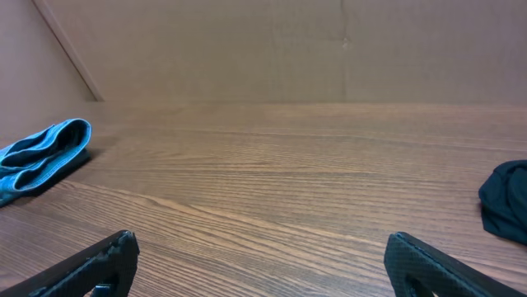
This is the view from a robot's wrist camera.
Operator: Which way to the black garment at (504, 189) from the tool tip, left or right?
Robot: I'd say right.
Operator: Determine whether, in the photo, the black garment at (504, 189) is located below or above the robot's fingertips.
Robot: The black garment at (504, 189) appears above the robot's fingertips in the photo.
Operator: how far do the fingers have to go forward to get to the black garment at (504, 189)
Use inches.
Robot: 6.6 inches more.
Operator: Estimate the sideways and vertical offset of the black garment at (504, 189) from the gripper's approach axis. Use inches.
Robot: Move 10.2 inches to the right and 3.4 inches down.
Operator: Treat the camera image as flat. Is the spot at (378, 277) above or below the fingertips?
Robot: The spot at (378, 277) appears below the fingertips in the camera image.
